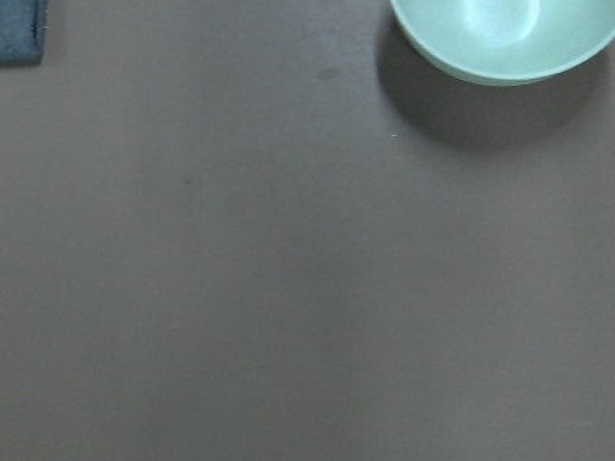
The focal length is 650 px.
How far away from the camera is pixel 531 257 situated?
38.9 centimetres

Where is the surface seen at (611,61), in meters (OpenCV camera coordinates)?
(0.180, -0.100, 0.402)

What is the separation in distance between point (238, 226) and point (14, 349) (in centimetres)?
16.5

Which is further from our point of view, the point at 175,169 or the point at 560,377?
the point at 175,169

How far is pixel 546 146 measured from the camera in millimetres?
398

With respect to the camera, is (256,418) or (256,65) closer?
(256,418)

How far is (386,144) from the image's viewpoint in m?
0.41

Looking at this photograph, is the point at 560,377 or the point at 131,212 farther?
the point at 131,212

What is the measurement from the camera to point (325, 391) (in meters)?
0.39

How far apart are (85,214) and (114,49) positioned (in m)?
0.11

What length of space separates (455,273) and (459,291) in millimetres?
11

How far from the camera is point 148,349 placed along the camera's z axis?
1.308 feet

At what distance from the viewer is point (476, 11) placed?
1.328 ft

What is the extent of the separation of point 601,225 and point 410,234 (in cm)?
10.9

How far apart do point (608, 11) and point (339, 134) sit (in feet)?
0.52

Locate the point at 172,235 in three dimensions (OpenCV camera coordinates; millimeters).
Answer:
(-85, 3, 407)

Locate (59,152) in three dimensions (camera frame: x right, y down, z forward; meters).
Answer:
(-0.163, -0.051, 0.421)

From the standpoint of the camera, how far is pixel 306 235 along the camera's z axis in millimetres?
401

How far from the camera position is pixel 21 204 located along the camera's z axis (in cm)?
41.8

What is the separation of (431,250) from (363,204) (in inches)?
1.93

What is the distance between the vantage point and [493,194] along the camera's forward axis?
39.6cm
